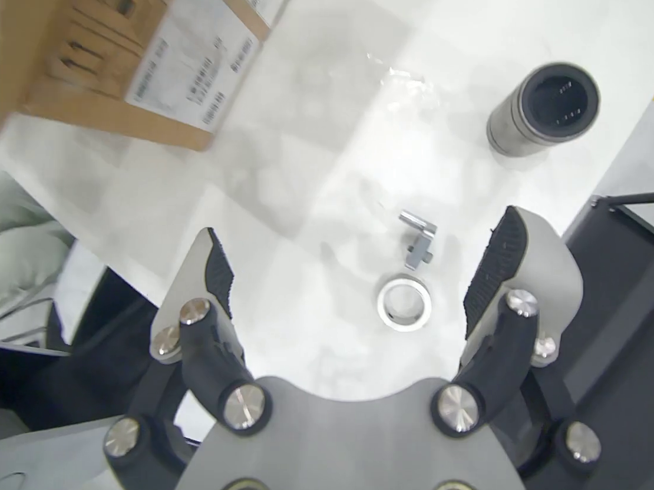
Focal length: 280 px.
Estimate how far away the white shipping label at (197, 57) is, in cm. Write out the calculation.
Actual size ≈ 10.1 cm
Edge pixels: (168, 116), (225, 4)
Size in pixels = √((225 − 168)² + (116 − 4)²) = 126 px
Depth = focal length × actual size ÷ size in pixels = 280 × 10.1 ÷ 126 = 22.4 cm
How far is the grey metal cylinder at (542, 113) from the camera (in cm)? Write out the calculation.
Actual size ≈ 4.8 cm
Edge pixels: (529, 74), (554, 145)
Size in pixels = √((554 − 529)² + (145 − 74)²) = 75 px
Depth = focal length × actual size ÷ size in pixels = 280 × 4.8 ÷ 75 = 17.9 cm
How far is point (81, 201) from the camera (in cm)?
31.5
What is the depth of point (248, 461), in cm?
4.9
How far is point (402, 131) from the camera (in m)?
0.26
